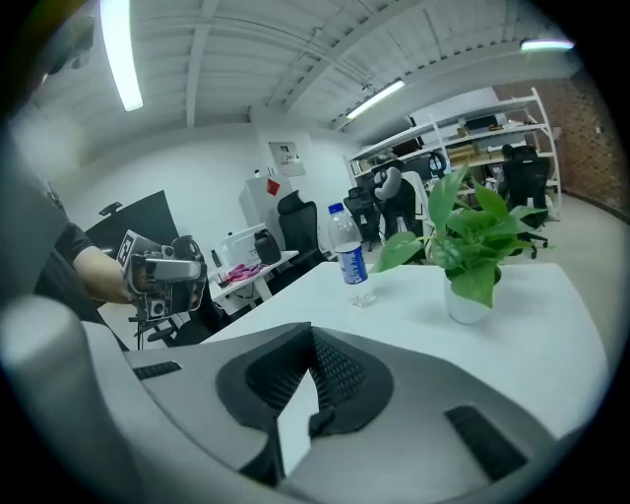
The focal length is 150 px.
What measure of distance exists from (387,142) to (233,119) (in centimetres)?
282.8

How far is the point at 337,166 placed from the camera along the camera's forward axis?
3055 millimetres

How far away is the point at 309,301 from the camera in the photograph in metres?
0.426

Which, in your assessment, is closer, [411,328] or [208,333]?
[411,328]

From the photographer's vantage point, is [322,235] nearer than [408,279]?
No

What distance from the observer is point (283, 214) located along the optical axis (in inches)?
59.46

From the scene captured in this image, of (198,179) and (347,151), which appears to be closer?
(198,179)

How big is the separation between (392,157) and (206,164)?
15.607ft

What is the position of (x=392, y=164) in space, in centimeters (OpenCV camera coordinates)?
(68.7, -71.4, 108.8)

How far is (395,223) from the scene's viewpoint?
1380mm

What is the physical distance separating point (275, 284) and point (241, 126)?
239.4 cm

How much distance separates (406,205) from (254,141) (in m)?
2.261

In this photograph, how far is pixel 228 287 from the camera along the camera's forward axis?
752mm

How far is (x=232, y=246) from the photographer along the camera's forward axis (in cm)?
89.5

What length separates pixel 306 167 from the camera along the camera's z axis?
2373 millimetres

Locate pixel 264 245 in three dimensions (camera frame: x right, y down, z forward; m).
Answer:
(-0.289, -0.015, 0.875)

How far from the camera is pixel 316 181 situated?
251.5cm

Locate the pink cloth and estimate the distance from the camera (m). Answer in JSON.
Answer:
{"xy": [244, 273], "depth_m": 0.836}
